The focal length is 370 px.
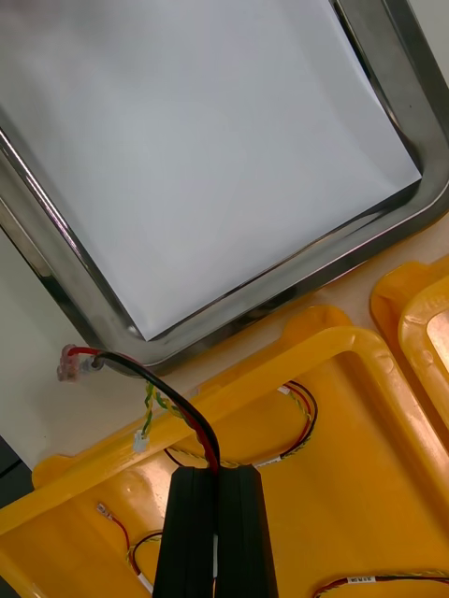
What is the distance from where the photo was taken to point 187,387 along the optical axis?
0.944 feet

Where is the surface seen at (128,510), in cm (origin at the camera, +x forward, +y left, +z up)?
(32.0, 7.7, -18.5)

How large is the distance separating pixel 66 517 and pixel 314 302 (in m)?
0.278

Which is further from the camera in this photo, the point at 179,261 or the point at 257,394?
the point at 179,261

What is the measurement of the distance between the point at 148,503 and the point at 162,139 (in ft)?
0.956

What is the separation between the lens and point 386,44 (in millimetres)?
197

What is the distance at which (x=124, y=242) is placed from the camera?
25.7cm

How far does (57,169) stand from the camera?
24.7 centimetres

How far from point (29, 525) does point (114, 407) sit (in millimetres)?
105

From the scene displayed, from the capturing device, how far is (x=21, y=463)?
0.325 metres

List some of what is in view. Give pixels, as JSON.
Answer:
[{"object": "held cable", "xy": [187, 413]}]

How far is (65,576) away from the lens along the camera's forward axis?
0.290m

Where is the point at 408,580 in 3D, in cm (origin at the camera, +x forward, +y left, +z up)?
(32.2, -16.9, -24.8)

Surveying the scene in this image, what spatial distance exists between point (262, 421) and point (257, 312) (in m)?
0.103

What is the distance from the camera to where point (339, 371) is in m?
0.273

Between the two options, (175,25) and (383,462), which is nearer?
(175,25)

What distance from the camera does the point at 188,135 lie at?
0.235 m

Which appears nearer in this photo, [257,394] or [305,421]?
[257,394]
